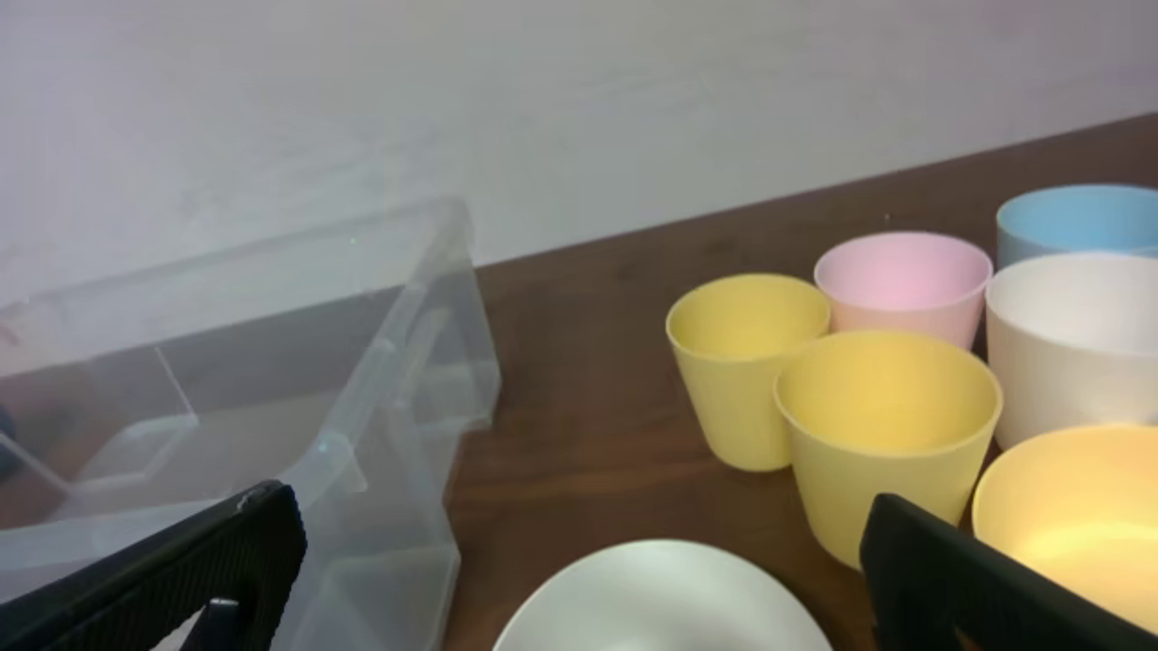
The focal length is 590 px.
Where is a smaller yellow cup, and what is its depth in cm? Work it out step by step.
Position in the image: (746, 317)
Endpoints: (711, 449), (760, 275)
Size in the image = √((760 − 711)² + (449 − 275)²) = 181 px
Actual size ≈ 9.5 cm
Depth = focal length × actual size / size in the image = 590 × 9.5 / 181 = 31.0 cm
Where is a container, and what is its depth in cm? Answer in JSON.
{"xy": [1072, 301], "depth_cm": 26.4}
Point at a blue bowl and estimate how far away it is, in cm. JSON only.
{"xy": [1072, 217], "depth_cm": 31.1}
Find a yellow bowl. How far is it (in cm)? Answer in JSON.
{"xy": [1068, 490], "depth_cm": 23.1}
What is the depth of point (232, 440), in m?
0.442
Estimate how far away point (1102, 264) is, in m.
0.254
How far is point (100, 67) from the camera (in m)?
0.526
